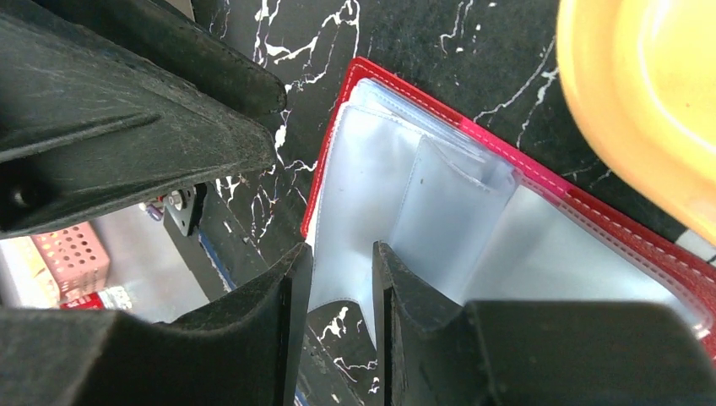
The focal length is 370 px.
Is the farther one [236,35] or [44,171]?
[236,35]

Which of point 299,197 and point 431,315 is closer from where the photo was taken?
point 431,315

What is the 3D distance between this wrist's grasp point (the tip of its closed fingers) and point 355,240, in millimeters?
26

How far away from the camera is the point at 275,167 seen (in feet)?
0.73

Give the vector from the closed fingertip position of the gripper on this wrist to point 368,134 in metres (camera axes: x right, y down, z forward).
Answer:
(0.012, -0.047, 0.002)

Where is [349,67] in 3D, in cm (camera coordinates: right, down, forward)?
(-0.4, -6.2, 16.3)

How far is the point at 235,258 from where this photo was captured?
0.29 meters

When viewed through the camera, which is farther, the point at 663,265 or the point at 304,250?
the point at 304,250

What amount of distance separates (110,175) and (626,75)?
0.15 meters

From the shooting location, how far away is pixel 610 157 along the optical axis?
0.07 metres

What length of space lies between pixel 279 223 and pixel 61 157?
136mm

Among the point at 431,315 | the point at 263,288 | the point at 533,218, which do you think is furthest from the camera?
the point at 533,218

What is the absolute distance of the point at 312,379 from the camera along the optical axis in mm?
258

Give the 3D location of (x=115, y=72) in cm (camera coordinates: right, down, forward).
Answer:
(-6.3, -3.5, 9.4)

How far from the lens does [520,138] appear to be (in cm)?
12.3

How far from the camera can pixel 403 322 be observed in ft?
0.23

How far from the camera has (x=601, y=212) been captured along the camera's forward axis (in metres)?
0.11

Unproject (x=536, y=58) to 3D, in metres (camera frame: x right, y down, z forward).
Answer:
(0.056, -0.046, 0.114)

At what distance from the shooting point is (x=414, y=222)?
0.487 feet

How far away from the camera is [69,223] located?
10.8 centimetres

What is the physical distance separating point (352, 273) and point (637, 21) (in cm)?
14.5

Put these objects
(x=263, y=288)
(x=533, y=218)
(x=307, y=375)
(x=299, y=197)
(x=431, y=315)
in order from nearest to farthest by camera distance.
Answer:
(x=431, y=315) < (x=263, y=288) < (x=533, y=218) < (x=299, y=197) < (x=307, y=375)

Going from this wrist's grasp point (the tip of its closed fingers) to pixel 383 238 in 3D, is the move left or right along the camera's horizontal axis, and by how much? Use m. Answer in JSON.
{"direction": "right", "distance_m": 0.019}

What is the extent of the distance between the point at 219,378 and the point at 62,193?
0.10m

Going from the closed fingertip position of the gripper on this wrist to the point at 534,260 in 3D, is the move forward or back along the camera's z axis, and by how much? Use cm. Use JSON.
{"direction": "back", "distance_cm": 2.5}

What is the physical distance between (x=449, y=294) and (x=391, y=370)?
68mm

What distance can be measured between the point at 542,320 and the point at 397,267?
0.260 ft
